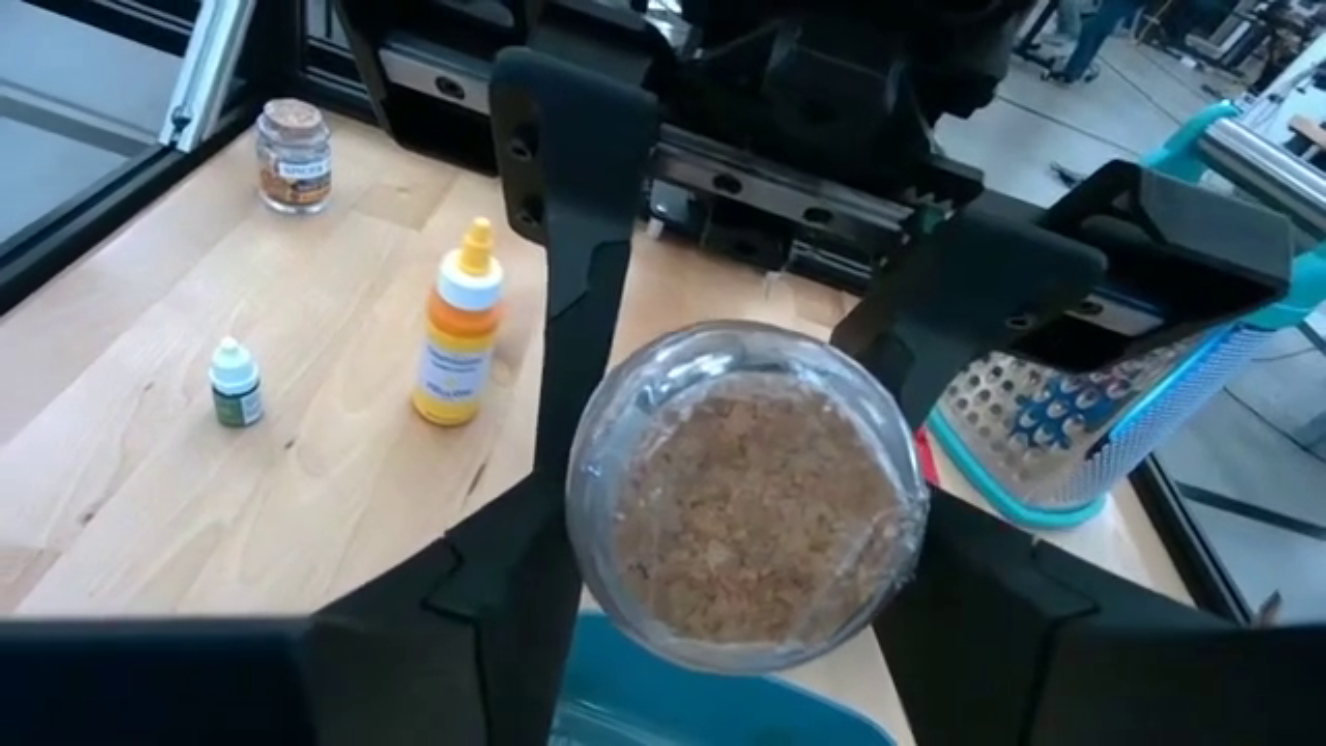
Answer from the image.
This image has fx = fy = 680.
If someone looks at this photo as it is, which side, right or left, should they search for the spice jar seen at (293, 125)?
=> left
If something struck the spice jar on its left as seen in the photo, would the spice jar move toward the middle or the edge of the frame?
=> the middle
